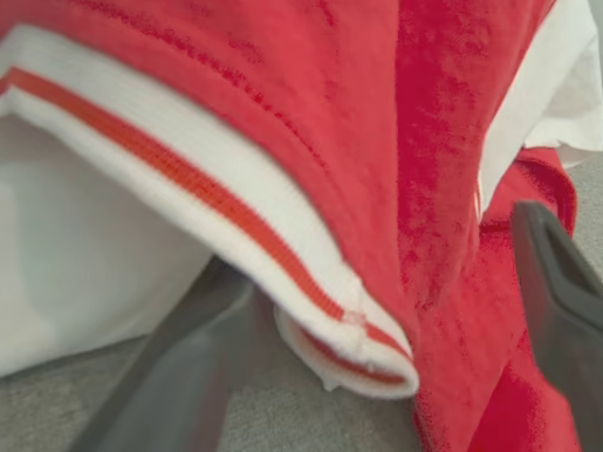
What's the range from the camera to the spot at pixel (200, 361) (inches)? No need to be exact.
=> 3
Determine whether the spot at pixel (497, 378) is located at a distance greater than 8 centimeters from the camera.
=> Yes.
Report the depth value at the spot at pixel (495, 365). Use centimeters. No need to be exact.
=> 17
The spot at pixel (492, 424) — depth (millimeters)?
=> 164
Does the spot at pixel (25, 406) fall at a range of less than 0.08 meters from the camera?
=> No.
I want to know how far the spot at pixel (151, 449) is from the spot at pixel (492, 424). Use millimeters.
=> 123
